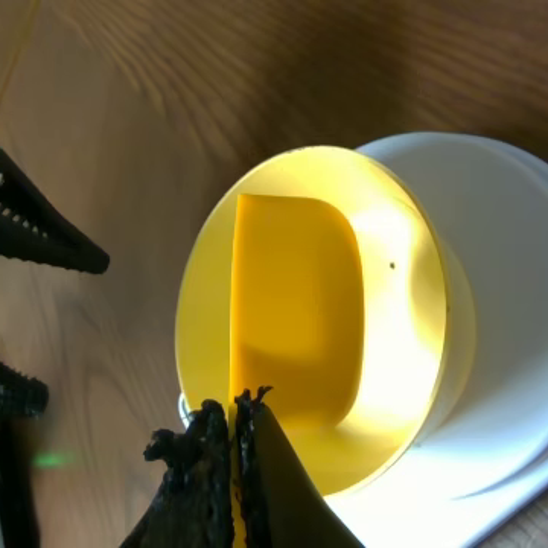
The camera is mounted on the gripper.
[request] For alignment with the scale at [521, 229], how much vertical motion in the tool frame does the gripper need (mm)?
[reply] 17 up
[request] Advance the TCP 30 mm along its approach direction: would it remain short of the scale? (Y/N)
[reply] Y
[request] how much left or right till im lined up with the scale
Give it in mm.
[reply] 98 to the right
